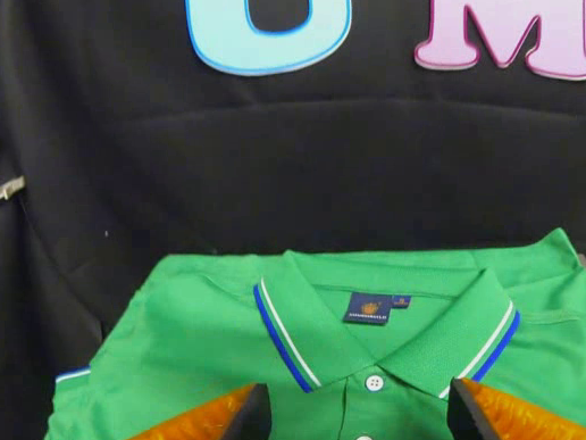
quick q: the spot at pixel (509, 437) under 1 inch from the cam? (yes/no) No
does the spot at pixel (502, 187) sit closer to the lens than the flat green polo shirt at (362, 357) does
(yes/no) No
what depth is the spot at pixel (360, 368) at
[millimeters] 195 millimeters
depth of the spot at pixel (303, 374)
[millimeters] 199 millimeters
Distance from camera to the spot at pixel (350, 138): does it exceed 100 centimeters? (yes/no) No
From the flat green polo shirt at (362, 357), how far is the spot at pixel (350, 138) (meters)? 0.545 meters
